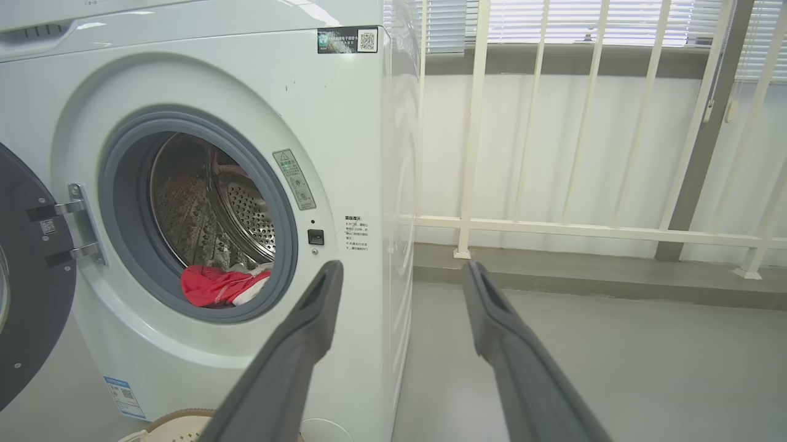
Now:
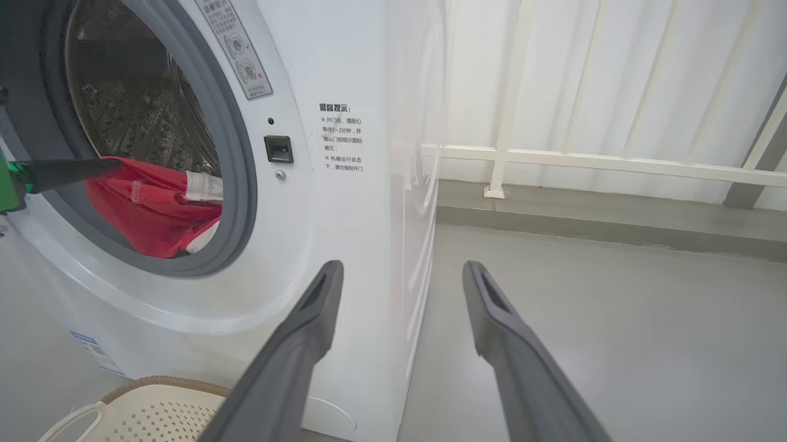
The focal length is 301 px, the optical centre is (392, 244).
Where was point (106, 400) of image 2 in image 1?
[148, 429]
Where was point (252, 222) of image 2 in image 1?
[289, 281]
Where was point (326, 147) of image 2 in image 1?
[347, 237]
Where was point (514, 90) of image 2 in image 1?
[472, 174]
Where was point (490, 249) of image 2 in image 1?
[461, 302]
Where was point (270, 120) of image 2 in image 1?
[312, 221]
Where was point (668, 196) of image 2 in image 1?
[606, 254]
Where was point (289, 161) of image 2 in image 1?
[321, 243]
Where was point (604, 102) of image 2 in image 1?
[543, 182]
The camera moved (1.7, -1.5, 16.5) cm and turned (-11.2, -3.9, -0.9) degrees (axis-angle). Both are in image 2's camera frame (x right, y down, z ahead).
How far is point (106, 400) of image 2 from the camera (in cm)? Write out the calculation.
Same point in image 1: (148, 429)
Lens distortion: too large to triangulate
Estimated depth ~ 39.7 cm
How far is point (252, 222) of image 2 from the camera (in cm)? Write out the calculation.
Same point in image 1: (289, 281)
Lens distortion: small
Without the rotation = (289, 281) rotated by (11.2, 3.9, 0.9) degrees = (312, 220)
Disparity in x = 312 - 252 = 60 px
Pixels from centre = 312 - 392 = -80 px
Depth = (focal length * move right - pixels from centre * move ahead) / disparity = (301 * 1.7 - (-80) * 16.5) / 60 = (511.7 - (-1320)) / 60 = 1831.7 / 60 = 30.5 cm
